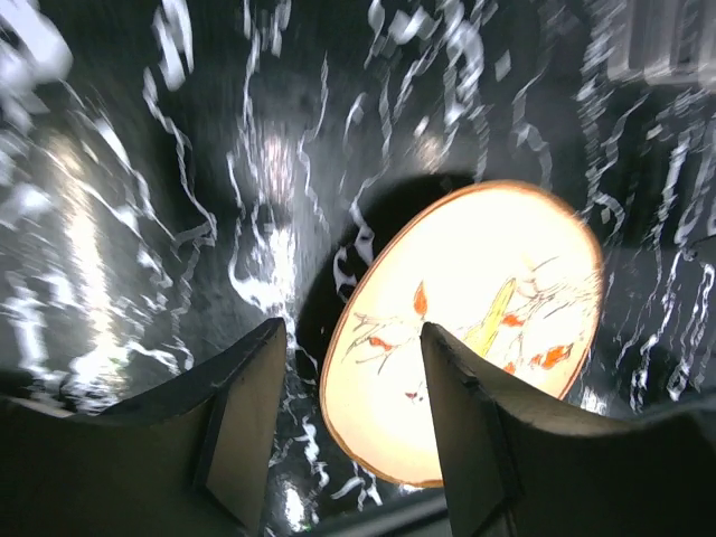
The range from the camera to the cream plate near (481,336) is 0.283 m.
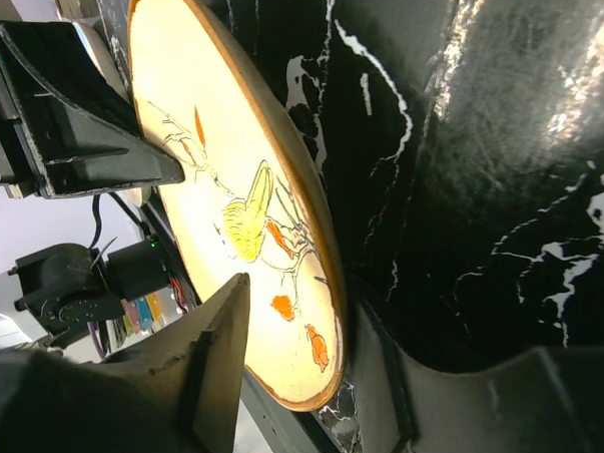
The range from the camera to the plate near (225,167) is 0.194 m.
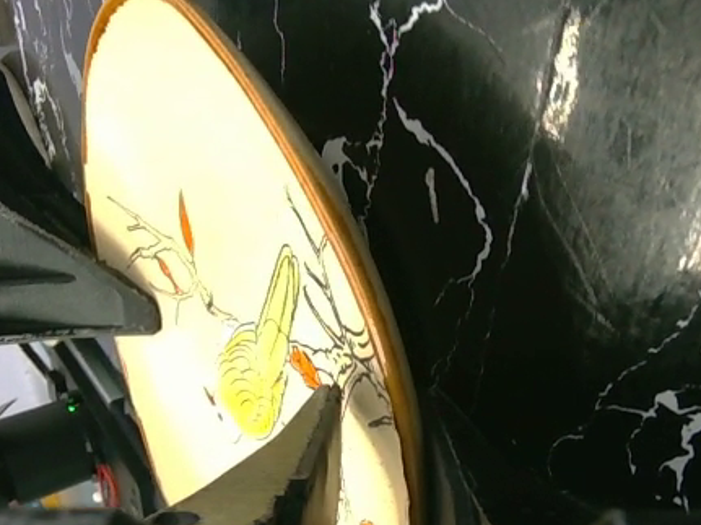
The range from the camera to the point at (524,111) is 0.111 m.
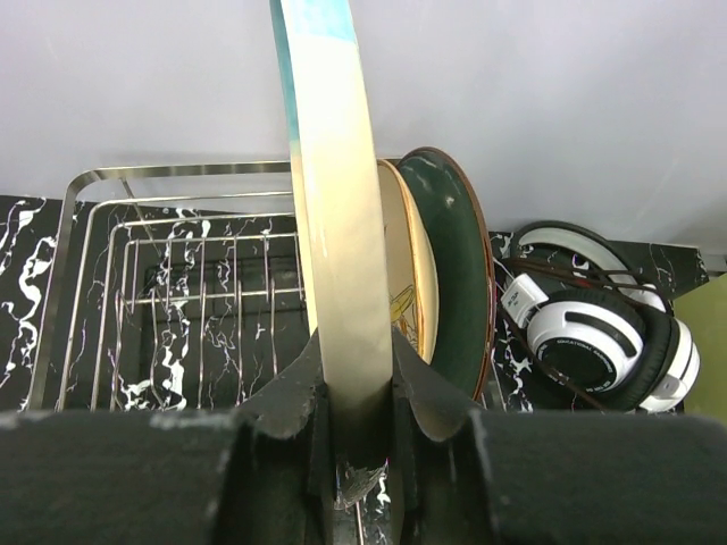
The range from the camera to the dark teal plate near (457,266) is 0.262 m.
